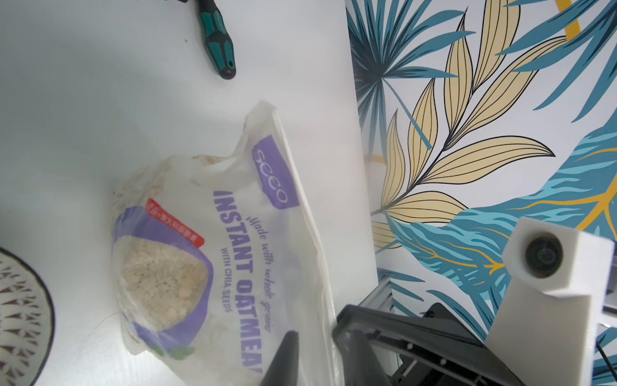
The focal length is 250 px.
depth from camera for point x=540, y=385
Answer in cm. 11.4
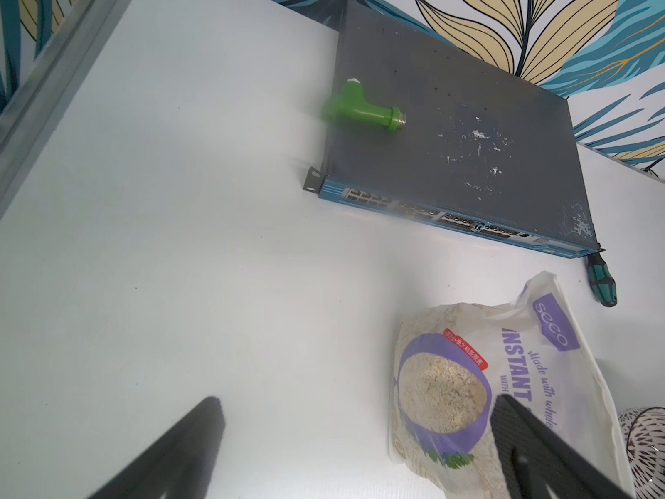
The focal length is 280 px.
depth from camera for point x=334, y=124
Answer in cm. 33.5
